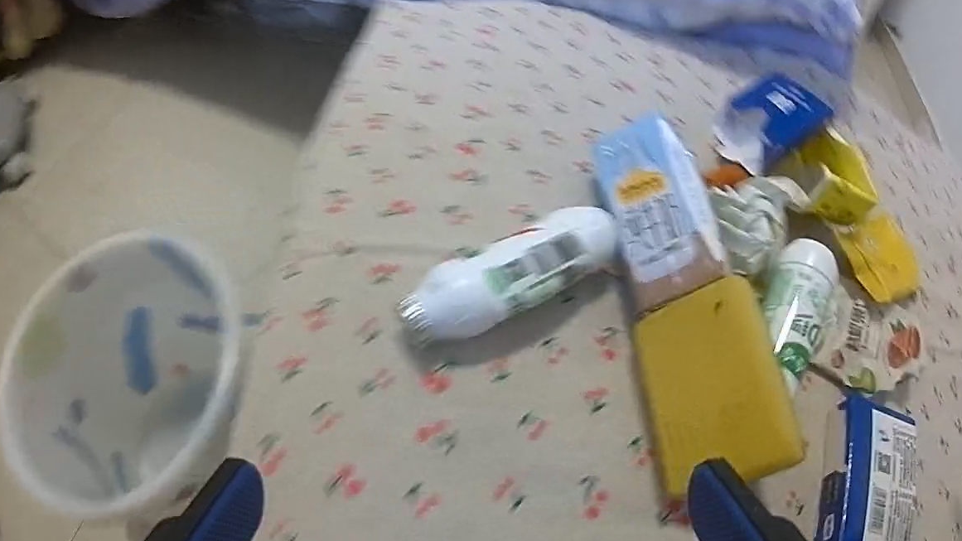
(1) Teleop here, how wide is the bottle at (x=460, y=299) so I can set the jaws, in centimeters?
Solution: 3.4 cm.
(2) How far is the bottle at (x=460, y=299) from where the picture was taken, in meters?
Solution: 0.222 m.
